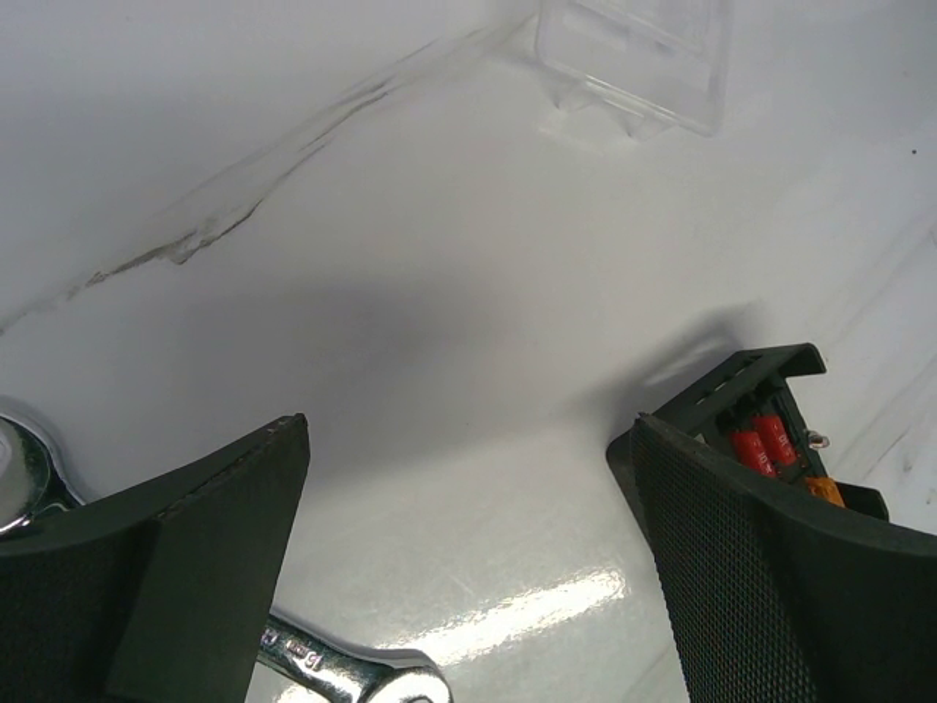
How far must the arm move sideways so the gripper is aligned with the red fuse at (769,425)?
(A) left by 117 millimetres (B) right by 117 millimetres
(B)
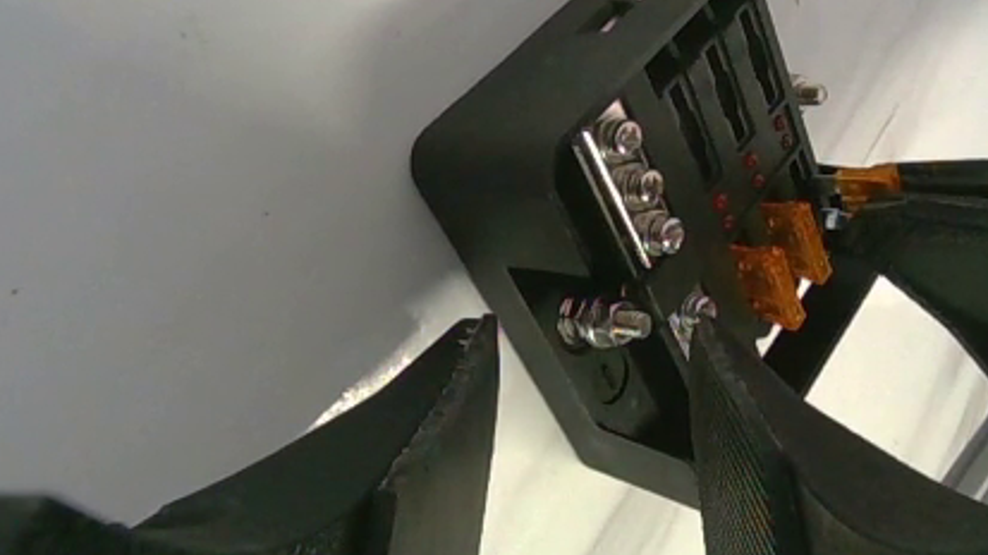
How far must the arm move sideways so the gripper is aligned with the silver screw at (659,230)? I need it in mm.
Right by 17 millimetres.
